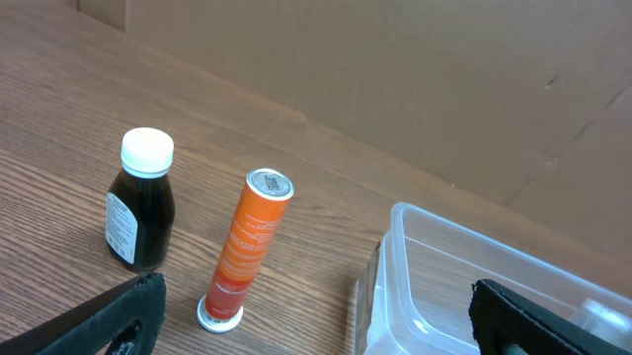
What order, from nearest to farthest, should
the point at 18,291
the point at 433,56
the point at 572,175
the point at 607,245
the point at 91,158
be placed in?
the point at 18,291 → the point at 91,158 → the point at 433,56 → the point at 572,175 → the point at 607,245

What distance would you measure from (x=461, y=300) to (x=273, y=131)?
354 mm

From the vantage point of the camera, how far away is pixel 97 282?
9.24 inches

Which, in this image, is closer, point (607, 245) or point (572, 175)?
point (572, 175)

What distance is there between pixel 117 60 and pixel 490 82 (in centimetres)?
60.5

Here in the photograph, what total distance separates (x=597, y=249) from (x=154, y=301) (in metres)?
0.84

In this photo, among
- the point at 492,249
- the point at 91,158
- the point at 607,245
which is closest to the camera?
the point at 492,249

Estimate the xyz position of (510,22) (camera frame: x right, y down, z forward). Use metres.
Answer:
(0.289, -0.236, 0.477)

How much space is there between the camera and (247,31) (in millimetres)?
556

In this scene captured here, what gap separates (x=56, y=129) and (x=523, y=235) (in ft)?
2.33

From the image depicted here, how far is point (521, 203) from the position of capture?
0.63 meters

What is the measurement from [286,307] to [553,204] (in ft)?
1.95

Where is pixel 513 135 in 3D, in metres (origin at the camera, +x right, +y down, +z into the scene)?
(0.346, -0.076, 0.564)

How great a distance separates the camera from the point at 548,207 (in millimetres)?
623

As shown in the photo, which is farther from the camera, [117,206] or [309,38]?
[309,38]

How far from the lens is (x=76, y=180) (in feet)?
0.97

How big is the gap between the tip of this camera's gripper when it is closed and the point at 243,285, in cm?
12.8

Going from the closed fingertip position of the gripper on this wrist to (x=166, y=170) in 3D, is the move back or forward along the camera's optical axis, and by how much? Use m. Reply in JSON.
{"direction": "forward", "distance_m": 0.119}

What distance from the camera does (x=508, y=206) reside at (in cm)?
63.8

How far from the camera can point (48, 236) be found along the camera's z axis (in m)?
0.25

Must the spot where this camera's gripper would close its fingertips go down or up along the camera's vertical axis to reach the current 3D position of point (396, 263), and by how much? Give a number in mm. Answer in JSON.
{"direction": "down", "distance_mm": 23}

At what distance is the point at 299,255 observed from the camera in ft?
1.09

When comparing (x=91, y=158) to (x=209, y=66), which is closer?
(x=91, y=158)

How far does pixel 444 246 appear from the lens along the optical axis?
0.941 ft

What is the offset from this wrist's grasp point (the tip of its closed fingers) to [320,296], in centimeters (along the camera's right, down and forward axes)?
(0.3, 7.8, 20.7)

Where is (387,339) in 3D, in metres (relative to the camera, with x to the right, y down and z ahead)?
(0.044, 0.102, 0.202)
